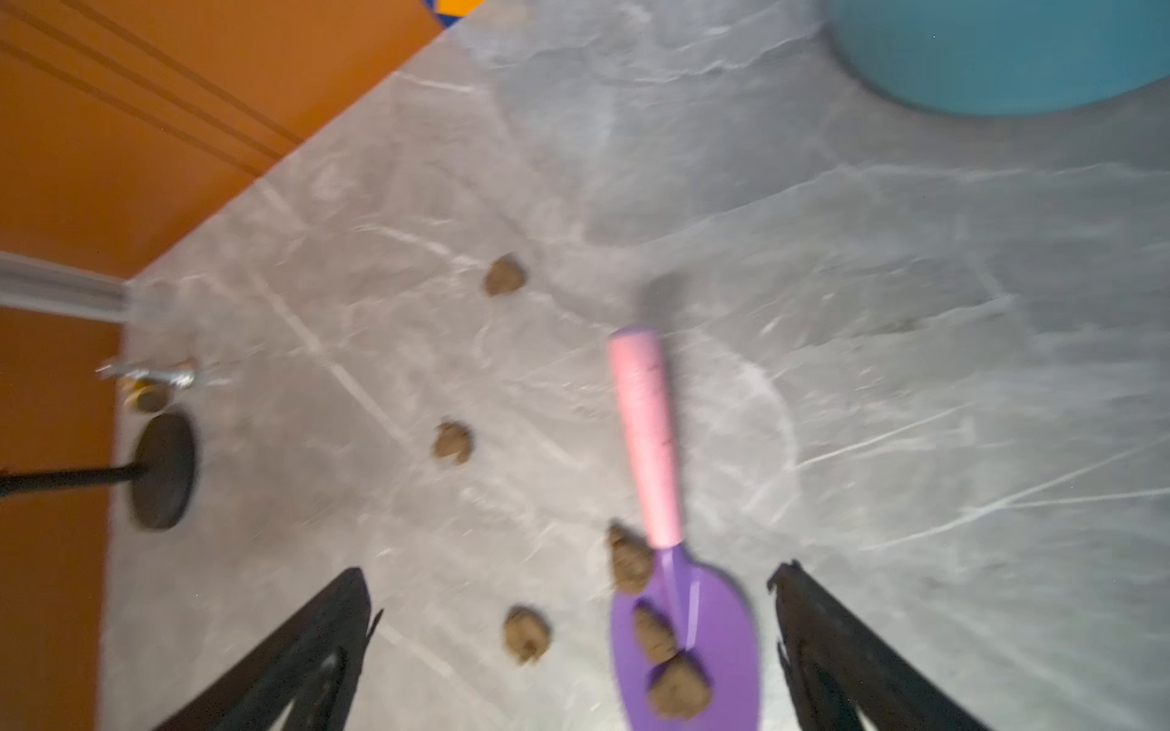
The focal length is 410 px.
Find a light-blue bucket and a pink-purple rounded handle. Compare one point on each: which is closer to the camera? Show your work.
Light-blue bucket: pixel (960, 56), depth: about 16.9 cm
Pink-purple rounded handle: pixel (635, 348), depth: about 19.9 cm
Depths: 16.9 < 19.9
Closer: light-blue bucket
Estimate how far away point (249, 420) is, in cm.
39.8
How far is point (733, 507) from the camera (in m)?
0.206
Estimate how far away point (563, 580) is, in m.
0.239
